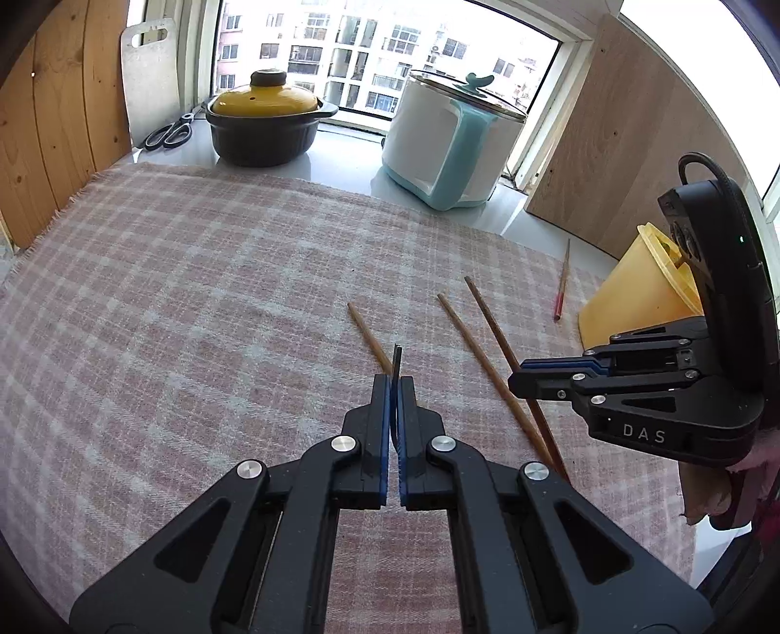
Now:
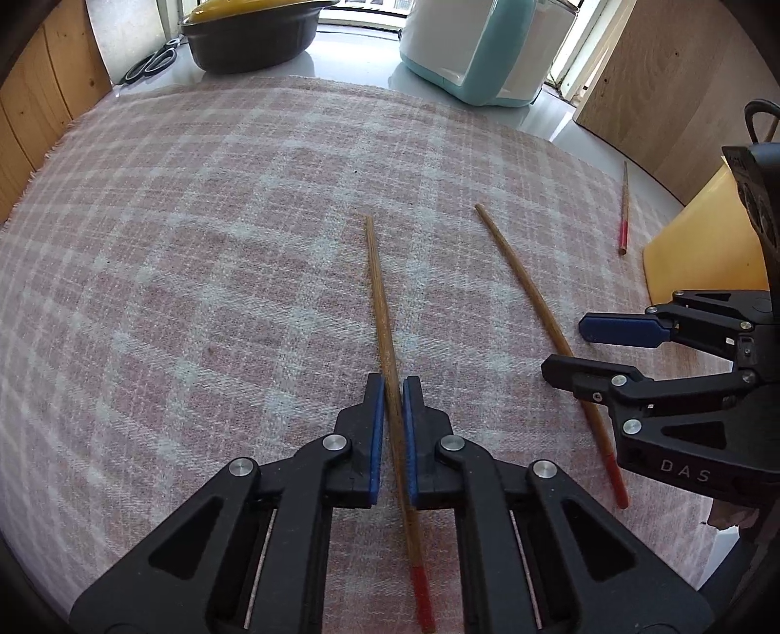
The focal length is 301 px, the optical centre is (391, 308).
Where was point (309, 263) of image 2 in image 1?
[325, 335]
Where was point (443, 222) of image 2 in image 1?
[415, 307]
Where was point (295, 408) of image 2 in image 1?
[319, 429]
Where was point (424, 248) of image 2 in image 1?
[402, 327]
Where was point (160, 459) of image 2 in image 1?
[210, 468]
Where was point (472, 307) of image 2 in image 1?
[435, 365]
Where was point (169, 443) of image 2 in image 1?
[220, 455]
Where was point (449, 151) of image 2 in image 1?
[419, 253]
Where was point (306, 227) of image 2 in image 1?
[321, 310]
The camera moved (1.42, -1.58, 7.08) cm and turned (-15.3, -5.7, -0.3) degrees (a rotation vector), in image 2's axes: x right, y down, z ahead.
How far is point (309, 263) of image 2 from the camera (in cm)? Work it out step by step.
Match in image 1: (325, 335)
Lens distortion: small
Corrected for the turn = (325, 335) rotated by (15.3, 5.7, 0.3) degrees = (355, 254)
Shift in x = 355 - 309 = 46 px
Pixels from centre = 355 - 391 = -36 px
Depth = (focal length * move right - pixels from centre * move ahead) / shift = (301 * 1.42 - (-36) * 7.08) / 46 = (427.42 - (-254.88)) / 46 = 682.3 / 46 = 14.8 cm
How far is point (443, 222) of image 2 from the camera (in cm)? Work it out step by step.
Match in image 1: (415, 307)
Lens distortion: small
Corrected for the turn = (415, 307) rotated by (15.3, 5.7, 0.3) degrees = (447, 224)
Shift in x = 447 - 443 = 4 px, too small to triangulate
Estimated depth ≈ 16.8 cm
